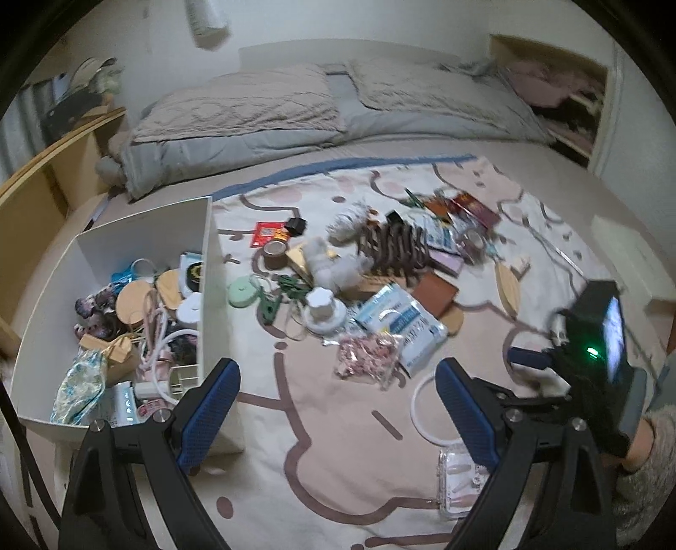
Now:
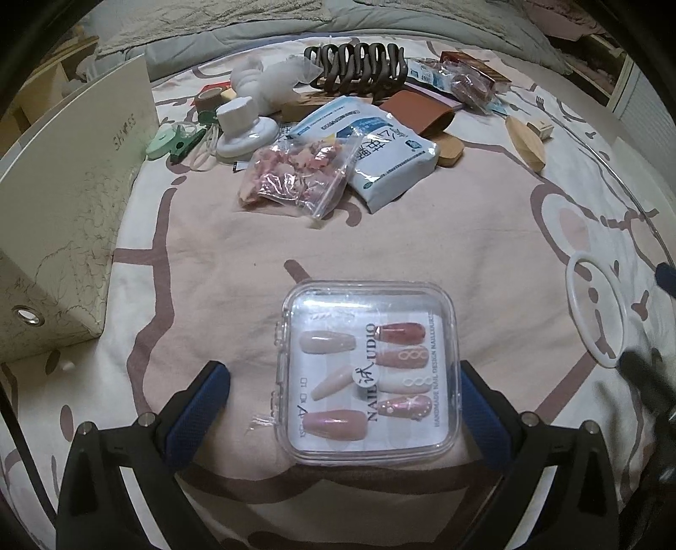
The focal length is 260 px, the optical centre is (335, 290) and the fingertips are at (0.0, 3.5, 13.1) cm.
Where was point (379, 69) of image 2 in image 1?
[410, 254]
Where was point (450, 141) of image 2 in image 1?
[455, 314]
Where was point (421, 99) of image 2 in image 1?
[437, 283]
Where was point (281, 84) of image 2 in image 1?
[349, 281]
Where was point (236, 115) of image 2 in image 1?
[324, 308]
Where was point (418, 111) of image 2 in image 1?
[435, 295]
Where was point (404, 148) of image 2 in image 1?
[428, 334]
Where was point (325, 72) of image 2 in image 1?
[373, 256]
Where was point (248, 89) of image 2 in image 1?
[323, 277]
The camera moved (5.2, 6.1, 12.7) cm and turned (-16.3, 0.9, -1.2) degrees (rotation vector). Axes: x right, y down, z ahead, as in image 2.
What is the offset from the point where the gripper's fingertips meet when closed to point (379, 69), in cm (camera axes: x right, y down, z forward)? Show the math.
Match in image 1: (410, 254)
Lens distortion: too large to triangulate
Estimated depth ≈ 15.9 cm
Right of the camera ≈ 3.7 cm
Down from the camera ≈ -18.8 cm
From the fingertips = (right, down, depth) − fingertips = (3.7, -18.8, 15.9) − (0.0, 3.5, 13.1) = (3.7, -22.3, 2.8) cm
Between the fingers? no
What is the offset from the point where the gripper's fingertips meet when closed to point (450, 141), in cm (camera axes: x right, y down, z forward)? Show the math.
Match in image 1: (455, 314)
Lens distortion: too large to triangulate
Estimated depth ≈ 15.6 cm
Right of the camera ≈ 8.5 cm
Down from the camera ≈ -11.0 cm
From the fingertips = (right, down, depth) − fingertips = (8.5, -11.0, 15.6) − (0.0, 3.5, 13.1) = (8.5, -14.5, 2.5) cm
Between the fingers? no
